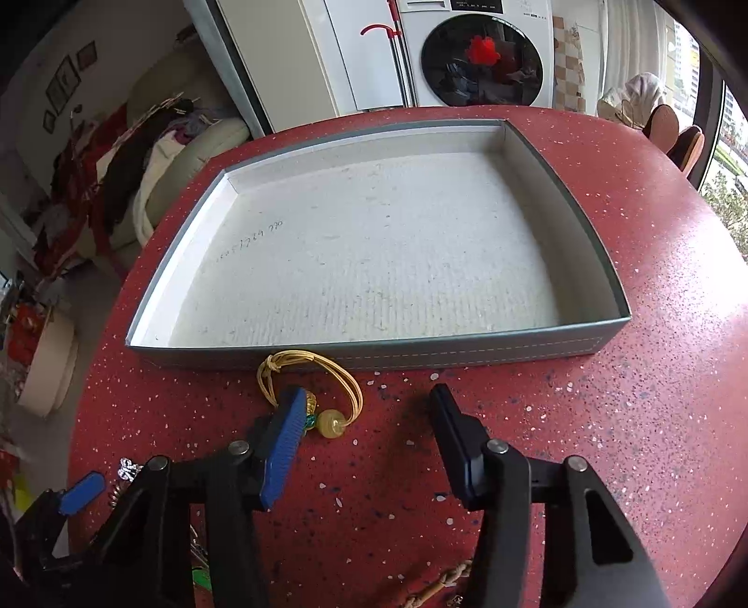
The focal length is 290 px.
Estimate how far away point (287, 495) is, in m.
0.116
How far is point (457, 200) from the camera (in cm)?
18.8
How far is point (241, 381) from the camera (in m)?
0.154
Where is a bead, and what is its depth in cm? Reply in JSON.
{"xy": [331, 421], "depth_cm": 12.1}
